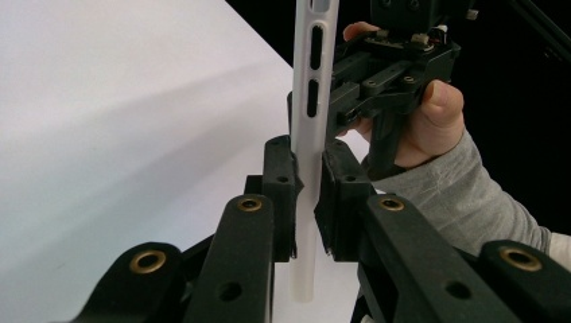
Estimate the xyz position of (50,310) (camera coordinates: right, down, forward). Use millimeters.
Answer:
(-126, 80, 156)

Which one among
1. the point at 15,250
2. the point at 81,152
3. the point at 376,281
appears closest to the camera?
the point at 376,281

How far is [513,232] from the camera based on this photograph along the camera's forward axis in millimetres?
284

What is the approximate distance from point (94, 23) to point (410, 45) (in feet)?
1.015

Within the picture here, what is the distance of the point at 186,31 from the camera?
40.0cm

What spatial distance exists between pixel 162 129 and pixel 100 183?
3.18 inches

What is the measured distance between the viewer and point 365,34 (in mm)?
217

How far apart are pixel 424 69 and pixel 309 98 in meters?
0.116

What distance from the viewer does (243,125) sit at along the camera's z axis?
0.353 metres

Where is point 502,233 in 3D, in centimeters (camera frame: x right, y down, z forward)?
(20.9, 6.9, 27.8)

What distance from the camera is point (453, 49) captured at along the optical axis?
19.3 centimetres

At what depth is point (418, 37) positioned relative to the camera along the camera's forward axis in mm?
193

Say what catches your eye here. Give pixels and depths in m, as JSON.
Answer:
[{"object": "case", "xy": [317, 69], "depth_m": 0.092}]

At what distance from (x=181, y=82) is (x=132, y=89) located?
61 millimetres

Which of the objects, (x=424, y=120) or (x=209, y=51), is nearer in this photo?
(x=424, y=120)

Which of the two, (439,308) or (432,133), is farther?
(432,133)

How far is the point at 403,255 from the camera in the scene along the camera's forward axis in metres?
0.058

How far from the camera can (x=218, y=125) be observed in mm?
327
